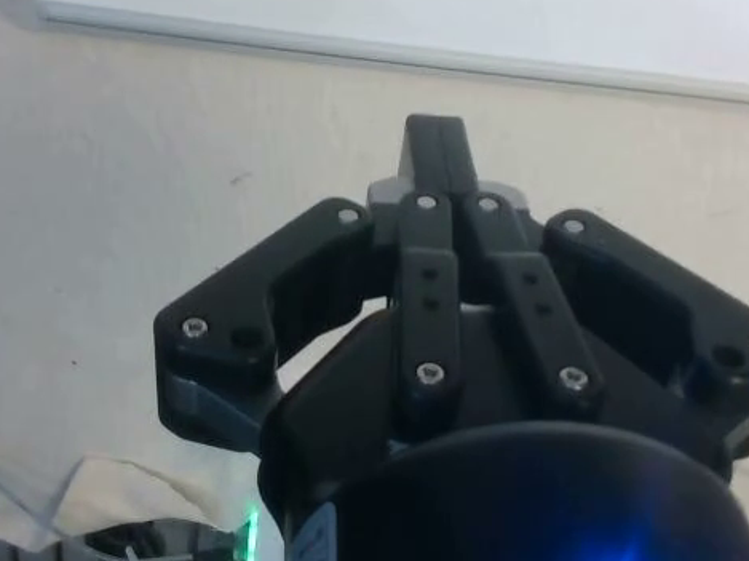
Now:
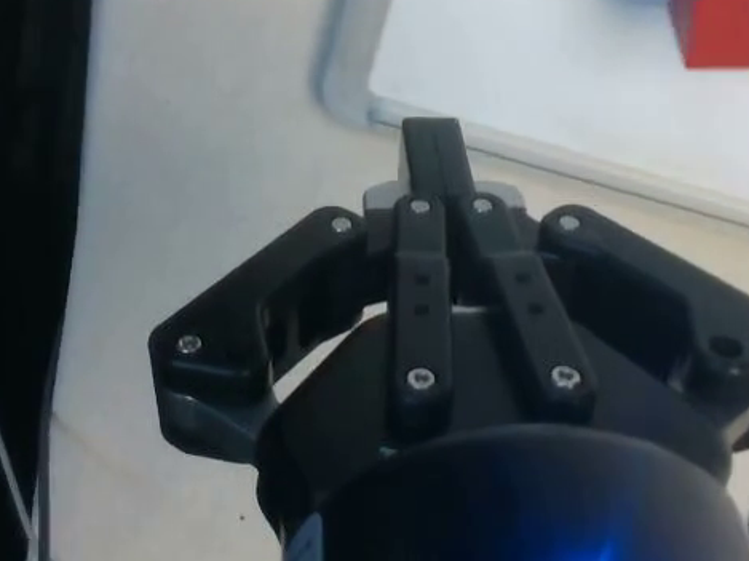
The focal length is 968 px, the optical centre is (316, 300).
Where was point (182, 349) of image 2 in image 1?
moved
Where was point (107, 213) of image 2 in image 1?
out of view
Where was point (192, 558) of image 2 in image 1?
[46, 403]
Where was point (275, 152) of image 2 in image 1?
out of view
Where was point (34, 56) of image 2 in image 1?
out of view
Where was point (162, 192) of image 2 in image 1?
out of view
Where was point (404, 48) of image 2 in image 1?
out of view
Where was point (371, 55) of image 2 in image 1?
out of view
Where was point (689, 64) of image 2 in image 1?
out of view
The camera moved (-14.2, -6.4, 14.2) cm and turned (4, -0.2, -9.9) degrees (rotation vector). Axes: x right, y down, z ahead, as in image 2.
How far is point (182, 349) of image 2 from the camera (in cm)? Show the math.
Match in image 1: it moved, so can't triangulate
Estimated depth ≈ 16.0 cm
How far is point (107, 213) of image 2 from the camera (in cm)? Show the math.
Match in image 1: out of view, so can't triangulate
Estimated depth ≈ 44.7 cm
